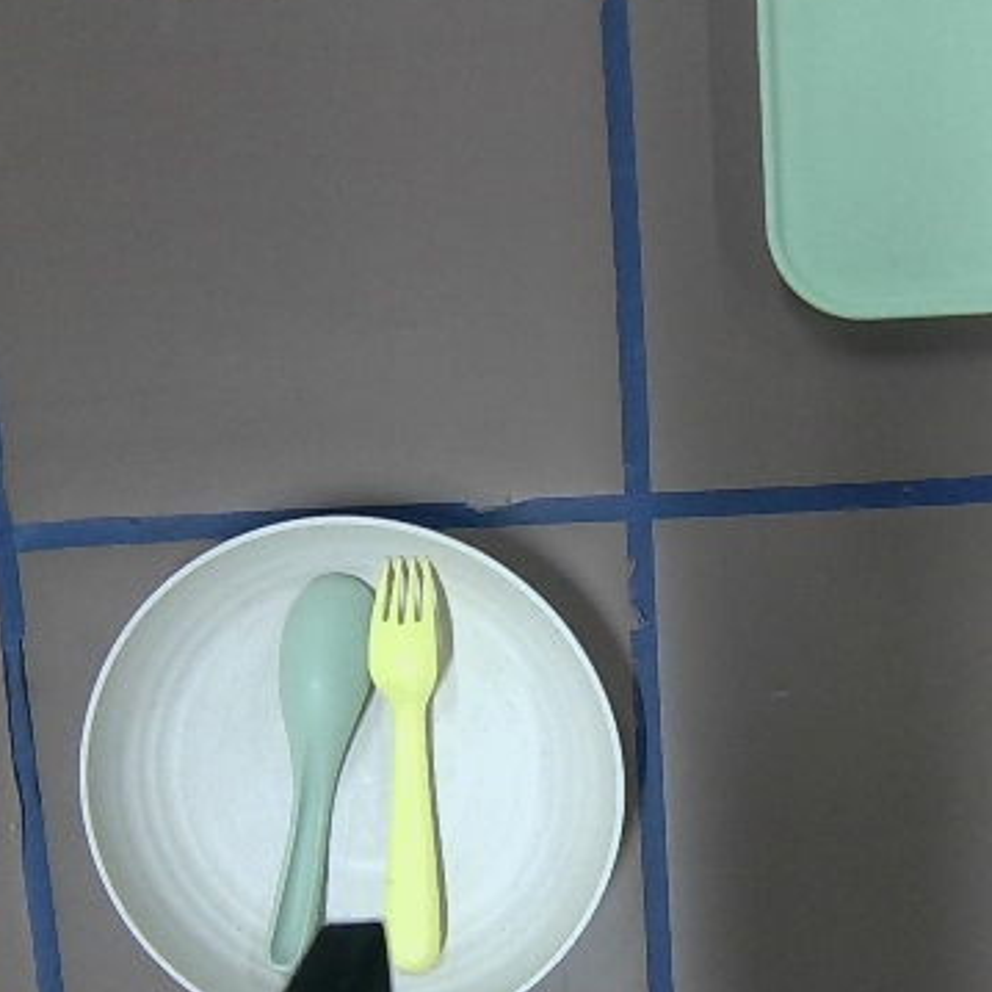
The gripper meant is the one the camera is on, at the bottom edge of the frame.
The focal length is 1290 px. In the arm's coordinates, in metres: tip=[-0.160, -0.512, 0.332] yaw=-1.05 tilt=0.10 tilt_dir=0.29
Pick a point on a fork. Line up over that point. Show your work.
Fork: pixel (404, 617)
Going straight down, the gripper lands at: (713, 647)
Offset right in the picture ≈ -0.112 m
Offset up in the picture ≈ 0.014 m
Picture right, in the arm's axes = (cos(yaw), sin(yaw)) = (cos(-1.05), sin(-1.05)) = (0.498, -0.867)
Picture up, in the arm's axes = (-sin(yaw), cos(yaw)) = (0.867, 0.498)
Move = offset right × picture right + offset up × picture up = -0.112 × (0.498, -0.867) + 0.014 × (0.867, 0.498) = (-0.044, 0.104) m
New position = tip + move = (-0.160, -0.512) + (-0.044, 0.104) = (-0.204, -0.408) m
Length of the move = √((-0.044)² + 0.104²) = 0.113 m
Lined up before moving (within 0.02 m)? 0.113 ≥ 0.02, so no
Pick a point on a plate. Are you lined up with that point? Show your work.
Plate: pixel (183, 739)
Going straight down, the gripper lands at: (713, 647)
Offset right in the picture ≈ -0.200 m
Offset up in the picture ≈ -0.033 m
Picture right, in the arm's axes = (cos(yaw), sin(yaw)) = (cos(-1.05), sin(-1.05)) = (0.498, -0.867)
Picture up, in the arm's axes = (-sin(yaw), cos(yaw)) = (0.867, 0.498)
Move = offset right × picture right + offset up × picture up = -0.200 × (0.498, -0.867) + (-0.033) × (0.867, 0.498) = (-0.128, 0.157) m
New position = tip + move = (-0.160, -0.512) + (-0.128, 0.157) = (-0.288, -0.355) m
Length of the move = √((-0.128)² + 0.157²) = 0.203 m
Lined up (within 0.02 m)? 0.203 ≥ 0.02, so no
